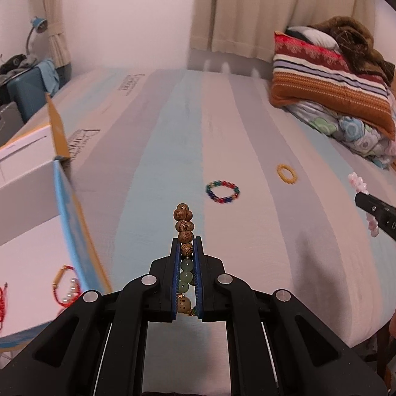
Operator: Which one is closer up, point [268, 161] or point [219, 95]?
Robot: Point [268, 161].
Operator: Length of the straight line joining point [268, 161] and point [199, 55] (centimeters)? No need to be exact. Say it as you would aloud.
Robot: Ninety-one centimetres.
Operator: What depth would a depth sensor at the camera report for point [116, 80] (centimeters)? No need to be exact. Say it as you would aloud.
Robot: Eighty-one centimetres.
